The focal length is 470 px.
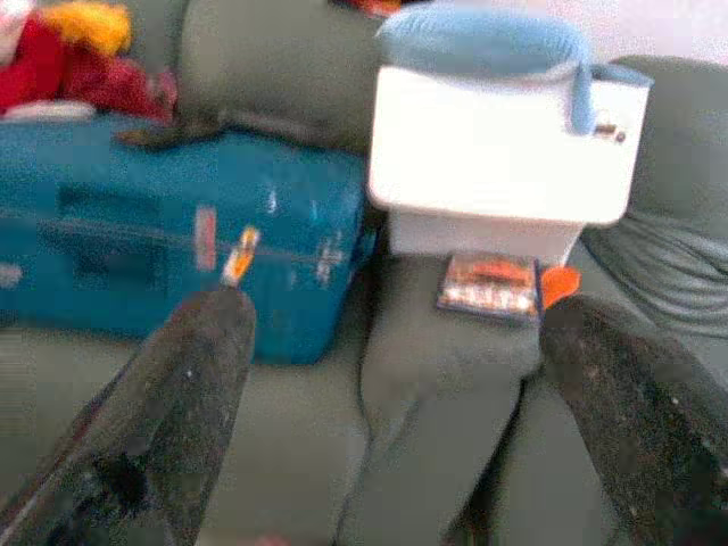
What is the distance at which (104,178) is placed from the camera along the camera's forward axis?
557 mm

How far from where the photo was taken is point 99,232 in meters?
0.58

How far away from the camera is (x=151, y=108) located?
90.5 centimetres

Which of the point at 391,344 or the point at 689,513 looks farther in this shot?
the point at 391,344

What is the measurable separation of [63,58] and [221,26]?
312mm

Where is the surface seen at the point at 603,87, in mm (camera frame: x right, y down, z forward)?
(325, -255, 634)

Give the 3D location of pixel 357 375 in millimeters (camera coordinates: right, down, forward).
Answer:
(-15, 148, 650)

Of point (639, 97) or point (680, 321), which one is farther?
point (680, 321)

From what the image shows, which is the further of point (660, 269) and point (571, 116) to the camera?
point (660, 269)

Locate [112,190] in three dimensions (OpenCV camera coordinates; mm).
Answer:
(-311, -98, 557)

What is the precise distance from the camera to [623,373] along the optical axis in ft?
0.24

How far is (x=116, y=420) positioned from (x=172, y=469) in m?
0.01

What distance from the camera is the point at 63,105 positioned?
2.644 ft

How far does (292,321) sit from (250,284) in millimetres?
74

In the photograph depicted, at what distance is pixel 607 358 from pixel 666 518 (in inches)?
0.93

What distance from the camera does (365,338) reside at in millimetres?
699

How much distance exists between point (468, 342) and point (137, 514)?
56.0cm

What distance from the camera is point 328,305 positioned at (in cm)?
61.8

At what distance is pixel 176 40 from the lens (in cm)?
100.8

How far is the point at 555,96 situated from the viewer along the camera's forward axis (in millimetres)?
636

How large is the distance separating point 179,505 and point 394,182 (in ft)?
2.09

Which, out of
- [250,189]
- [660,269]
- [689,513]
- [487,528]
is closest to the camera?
[689,513]

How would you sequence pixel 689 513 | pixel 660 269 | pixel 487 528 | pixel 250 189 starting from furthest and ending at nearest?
pixel 660 269
pixel 487 528
pixel 250 189
pixel 689 513
